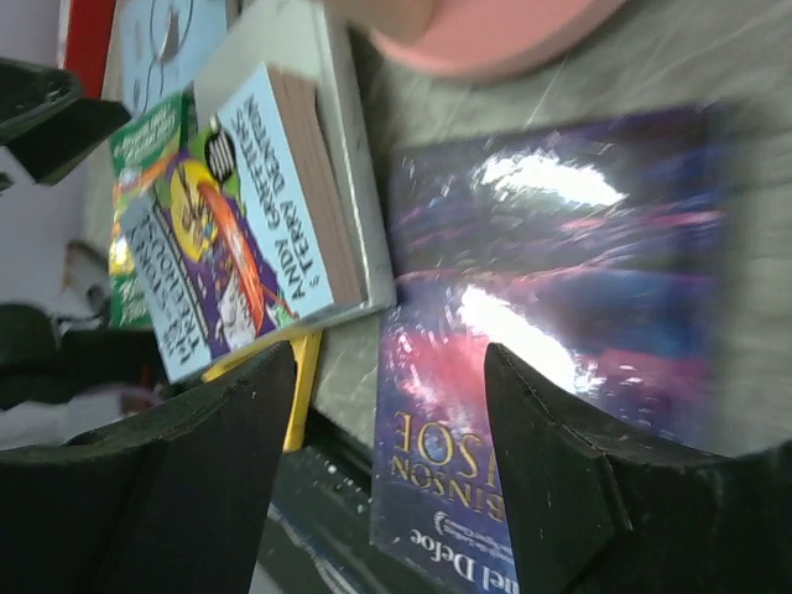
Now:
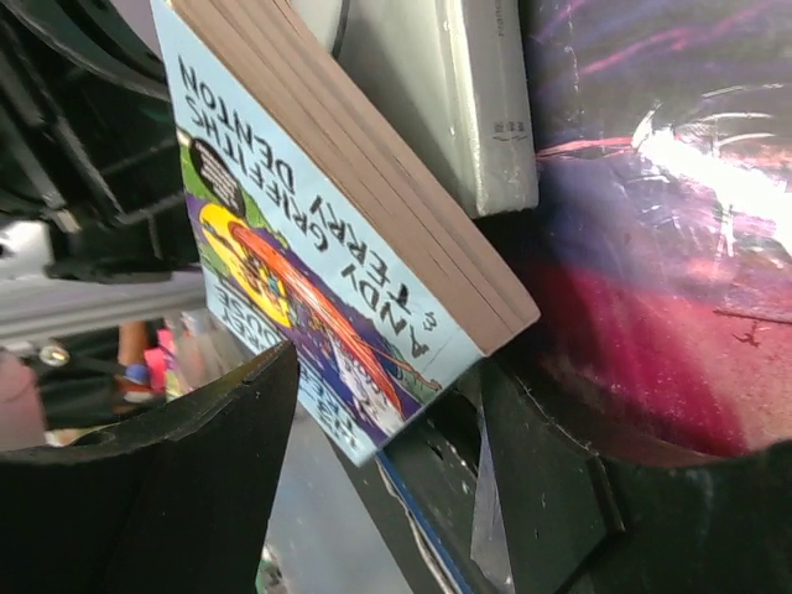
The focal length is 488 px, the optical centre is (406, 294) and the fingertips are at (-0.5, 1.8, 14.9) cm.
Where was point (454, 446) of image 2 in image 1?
[351, 479]
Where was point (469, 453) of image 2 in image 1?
[363, 481]
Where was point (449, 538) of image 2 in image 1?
[349, 561]
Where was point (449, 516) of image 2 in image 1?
[349, 541]
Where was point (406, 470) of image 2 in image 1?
[310, 519]
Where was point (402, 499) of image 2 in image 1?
[309, 546]
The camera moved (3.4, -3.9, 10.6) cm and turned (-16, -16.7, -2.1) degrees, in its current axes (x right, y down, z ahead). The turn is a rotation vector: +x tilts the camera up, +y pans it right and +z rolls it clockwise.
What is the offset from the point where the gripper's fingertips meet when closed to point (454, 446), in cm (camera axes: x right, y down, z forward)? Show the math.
Same point in image 1: (351, 479)
Lens distortion: small
With the camera's turn undone = (351, 479) rotated by (16, 16.7, 2.1) degrees = (490, 335)
Disparity in y = 335 - 446 = -111 px
Pixels from centre = 335 - 294 = 41 px
Depth = (focal length * move down - pixels from centre * move ahead) / disparity = (488 * (-3.9) - 41 * 10.6) / (-111) = (-1903.2 - 434.6) / (-111) = -2337.8 / (-111) = 21.1 cm
Right of the camera = (x - centre x) * depth / focal length = (454 - 406) * 21.1 / 488 = 2.1 cm
Down from the camera = (y - centre y) * depth / focal length = (446 - 294) * 21.1 / 488 = 6.6 cm
From the fingertips = (right, down, depth) - fingertips = (2.1, 6.6, 21.1) - (-0.5, 1.8, 14.9) = (2.6, 4.8, 6.2) cm
Between the fingers? no
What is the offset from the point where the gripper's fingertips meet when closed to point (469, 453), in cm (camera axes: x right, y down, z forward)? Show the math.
Same point in image 1: (363, 481)
Lens distortion: small
With the camera's turn undone = (363, 481) rotated by (16, 16.7, 2.1) degrees = (502, 338)
Disparity in y = 338 - 453 = -115 px
Pixels from centre = 338 - 294 = 44 px
Depth = (focal length * move down - pixels from centre * move ahead) / disparity = (488 * (-3.9) - 44 * 10.6) / (-115) = (-1903.2 - 466.4) / (-115) = -2369.6 / (-115) = 20.6 cm
Right of the camera = (x - centre x) * depth / focal length = (469 - 406) * 20.6 / 488 = 2.7 cm
Down from the camera = (y - centre y) * depth / focal length = (453 - 294) * 20.6 / 488 = 6.7 cm
From the fingertips = (right, down, depth) - fingertips = (2.7, 6.7, 20.6) - (-0.5, 1.8, 14.9) = (3.2, 4.9, 5.7) cm
Between the fingers? no
